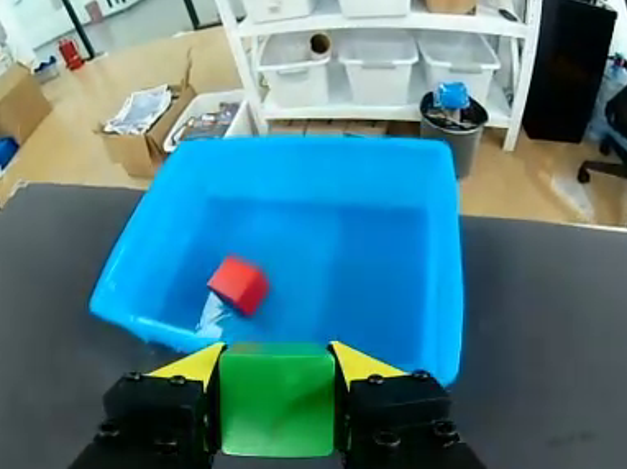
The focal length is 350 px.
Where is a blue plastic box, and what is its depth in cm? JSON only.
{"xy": [347, 220], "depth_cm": 28.5}
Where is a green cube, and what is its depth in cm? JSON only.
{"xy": [276, 387], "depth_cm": 9.0}
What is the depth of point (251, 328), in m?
0.243
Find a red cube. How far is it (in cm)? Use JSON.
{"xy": [240, 286], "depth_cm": 23.4}
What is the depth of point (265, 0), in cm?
102.5
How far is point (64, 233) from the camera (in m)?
0.355
